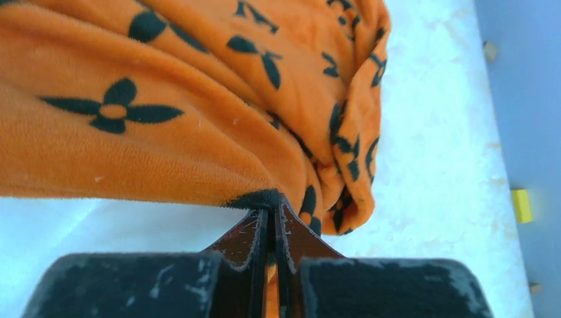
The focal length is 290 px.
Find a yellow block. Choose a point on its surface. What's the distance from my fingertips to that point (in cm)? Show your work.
Where the fingertips would meet: at (273, 200), depth ≈ 14.9 cm
Yellow block: at (520, 201), depth ≈ 43.3 cm
Forward = object depth - fingertip depth = 43.3 - 14.9 = 28.4 cm
Right of the fingertips ≈ 37.2 cm
Down from the fingertips ≈ 4.2 cm
Total distance = √(forward² + right² + down²) = √(28.4² + 37.2² + 4.2²) = 47.0 cm
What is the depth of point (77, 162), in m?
0.13
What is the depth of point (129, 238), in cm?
24.3
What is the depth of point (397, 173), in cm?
34.2
